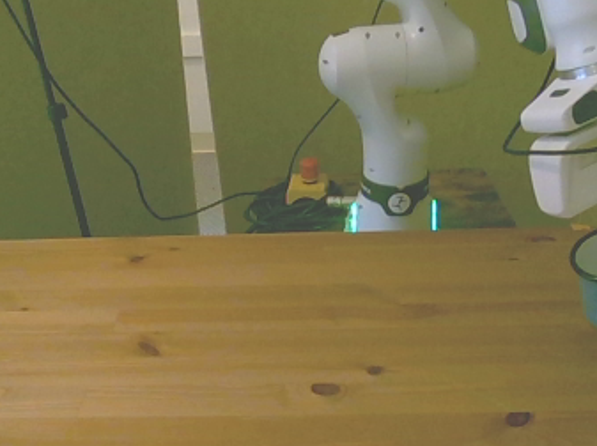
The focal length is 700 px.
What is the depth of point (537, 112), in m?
0.64
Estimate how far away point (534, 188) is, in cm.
66.2
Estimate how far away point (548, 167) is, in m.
0.63
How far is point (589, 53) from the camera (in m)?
0.61
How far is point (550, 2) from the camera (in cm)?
61.2
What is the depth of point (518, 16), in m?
0.68
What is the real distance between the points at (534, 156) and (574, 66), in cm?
8.5
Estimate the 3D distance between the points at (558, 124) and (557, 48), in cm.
8.2
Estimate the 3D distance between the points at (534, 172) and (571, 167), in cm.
3.4
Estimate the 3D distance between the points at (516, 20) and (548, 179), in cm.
17.3
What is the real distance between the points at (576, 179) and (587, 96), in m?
0.07
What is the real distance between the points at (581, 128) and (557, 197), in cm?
6.4
